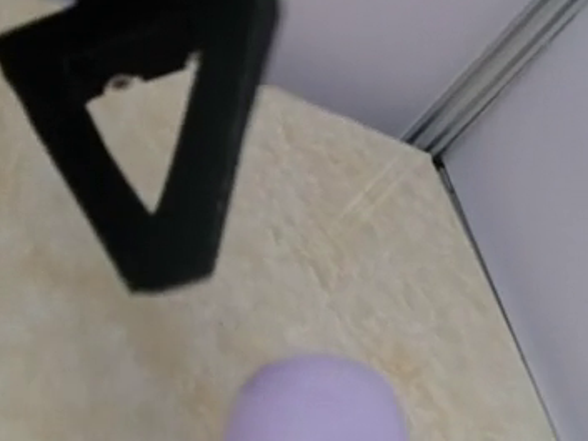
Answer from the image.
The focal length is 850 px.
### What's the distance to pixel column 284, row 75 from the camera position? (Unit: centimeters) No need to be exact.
84 cm.

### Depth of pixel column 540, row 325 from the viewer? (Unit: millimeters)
770 mm.

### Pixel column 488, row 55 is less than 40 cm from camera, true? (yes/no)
No.

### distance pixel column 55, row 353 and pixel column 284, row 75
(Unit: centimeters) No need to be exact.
48 cm.

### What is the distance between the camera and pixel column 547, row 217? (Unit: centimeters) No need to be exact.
80 cm.

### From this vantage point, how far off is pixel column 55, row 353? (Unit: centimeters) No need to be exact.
43 cm.

